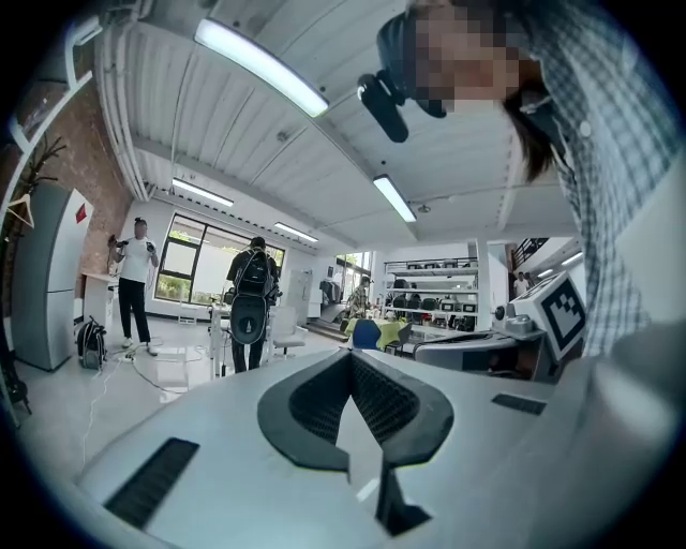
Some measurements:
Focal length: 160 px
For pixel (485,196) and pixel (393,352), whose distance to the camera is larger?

pixel (393,352)

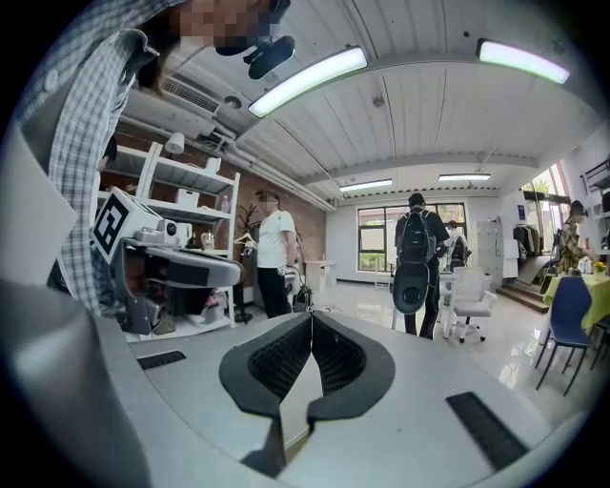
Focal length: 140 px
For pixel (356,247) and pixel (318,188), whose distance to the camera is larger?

pixel (356,247)

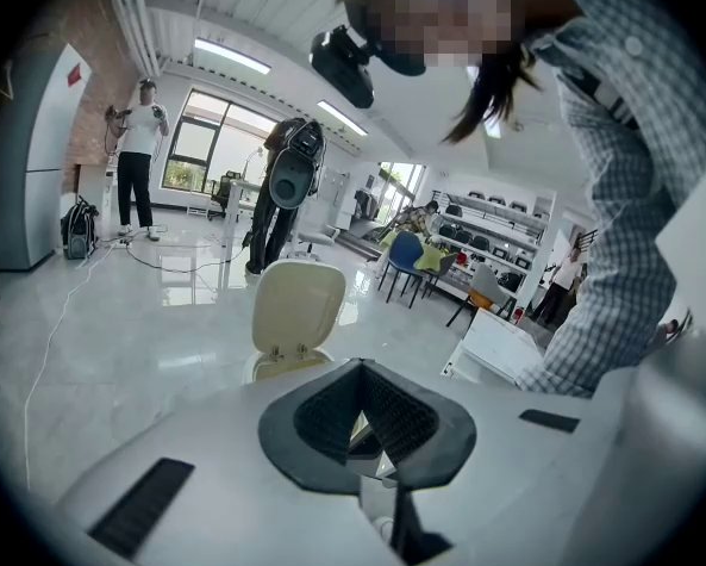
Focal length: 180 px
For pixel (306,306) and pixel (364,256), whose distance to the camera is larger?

pixel (364,256)

